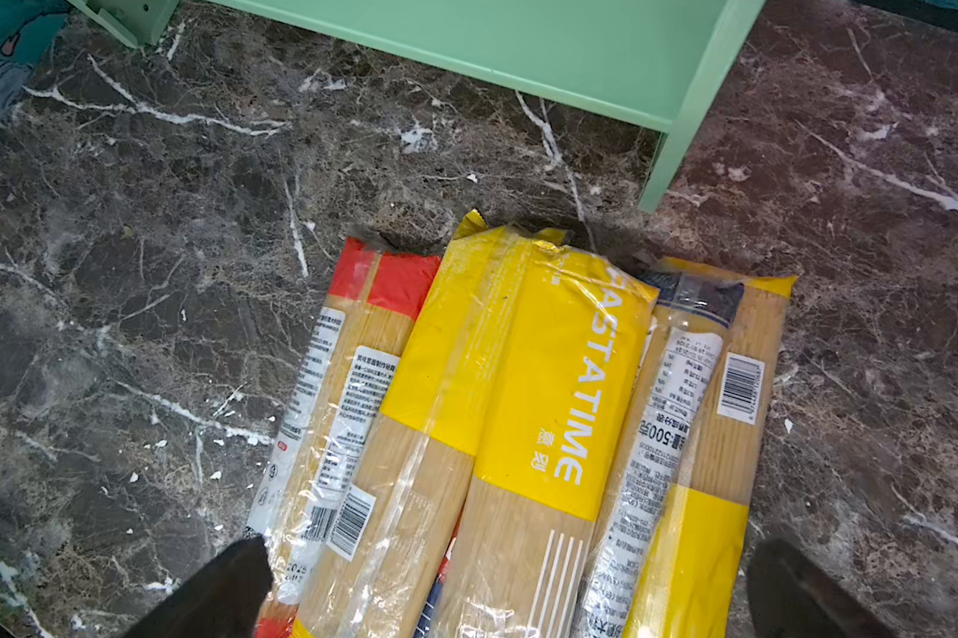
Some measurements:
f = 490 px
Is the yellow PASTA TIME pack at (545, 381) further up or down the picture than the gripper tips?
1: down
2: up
2
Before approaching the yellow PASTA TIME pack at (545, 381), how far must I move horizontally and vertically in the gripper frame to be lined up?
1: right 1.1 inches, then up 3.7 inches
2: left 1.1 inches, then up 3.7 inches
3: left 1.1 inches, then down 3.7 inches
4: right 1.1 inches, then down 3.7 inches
4
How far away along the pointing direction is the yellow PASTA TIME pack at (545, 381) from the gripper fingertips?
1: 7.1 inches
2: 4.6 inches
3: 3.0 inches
1
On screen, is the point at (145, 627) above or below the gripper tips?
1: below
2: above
1
